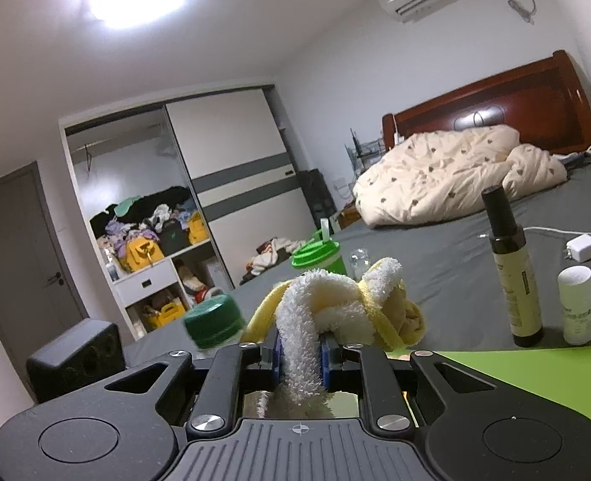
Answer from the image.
Operator: Kindly provide the distance between the spot at x=95, y=218 and the spot at x=189, y=144. Give it in m. Reply in plain English.
Robot: A straight line from the spot at x=95, y=218 to the spot at x=189, y=144 would be 1.00 m long.
Operator: In the actual world, the spot at x=256, y=198 is how far from the spot at x=416, y=211? Give it in m. Reply in plain English.
Robot: The direct distance between the spot at x=256, y=198 and the spot at x=416, y=211 works out to 1.80 m.
Operator: How far are the spot at x=245, y=121 and the spot at x=342, y=127 from each other? Give it in m. Reply in plain English.
Robot: In the real scene, the spot at x=245, y=121 and the spot at x=342, y=127 are separated by 0.88 m, point to point.
Operator: depth from camera for the spot at x=342, y=127
Give it in m. Reply in plain English.
Robot: In this image, the depth of the spot at x=342, y=127 is roughly 2.58 m.
Operator: The spot at x=416, y=211 closer than the spot at x=95, y=218? True or false?
Robot: true
Operator: Report the depth value at the spot at x=245, y=121. Give it in m. Reply in plain English.
Robot: The camera depth at the spot at x=245, y=121 is 2.74 m.
Operator: quick q: the spot at x=189, y=144 under 4.2 m from the cam? True or false?
Robot: true
Operator: Camera distance of the spot at x=150, y=190? Give it in m. Reply in plain English.
Robot: Along the camera's viewing axis, the spot at x=150, y=190 is 2.57 m out.
